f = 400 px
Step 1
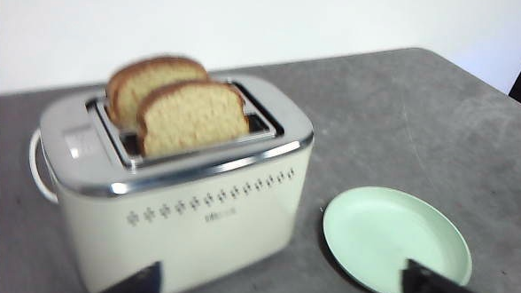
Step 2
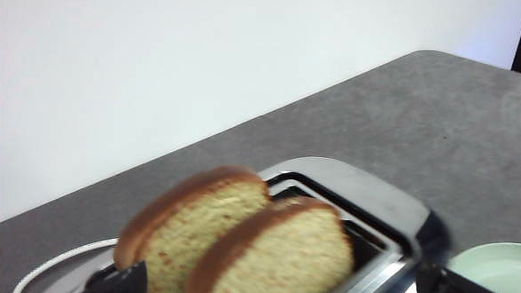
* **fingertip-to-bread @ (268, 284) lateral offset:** Left 8 mm.
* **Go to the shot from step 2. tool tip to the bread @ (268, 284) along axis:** 62 mm.
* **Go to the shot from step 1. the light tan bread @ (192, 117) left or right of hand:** Left.
